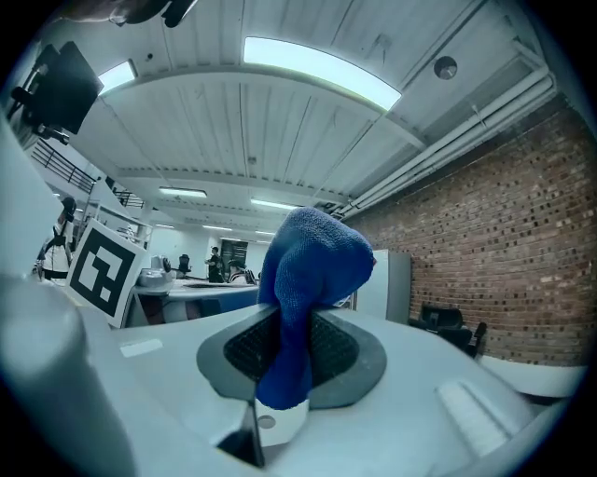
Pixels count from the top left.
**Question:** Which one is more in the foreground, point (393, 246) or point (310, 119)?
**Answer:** point (310, 119)

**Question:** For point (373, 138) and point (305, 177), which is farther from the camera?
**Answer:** point (305, 177)

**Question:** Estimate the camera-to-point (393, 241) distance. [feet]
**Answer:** 6.4 ft

